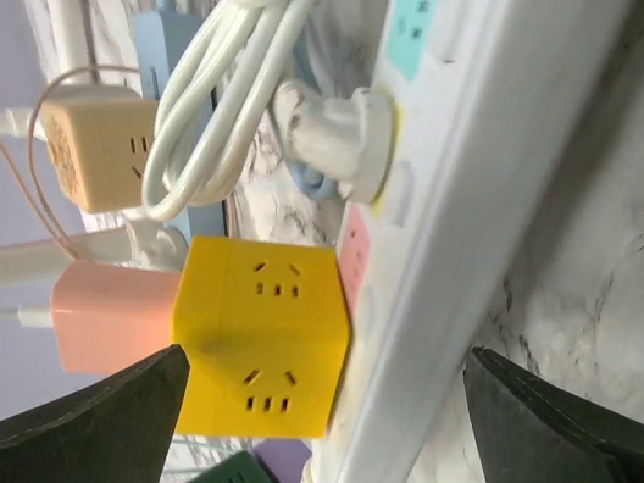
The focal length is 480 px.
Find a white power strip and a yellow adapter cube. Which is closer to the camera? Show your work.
White power strip: pixel (489, 79), depth ≈ 9.1 cm
Yellow adapter cube: pixel (260, 326), depth ≈ 15.3 cm
Depths: 9.1 < 15.3
Answer: white power strip
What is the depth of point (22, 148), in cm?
59.3
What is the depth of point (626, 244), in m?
0.14
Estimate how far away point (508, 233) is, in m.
0.11
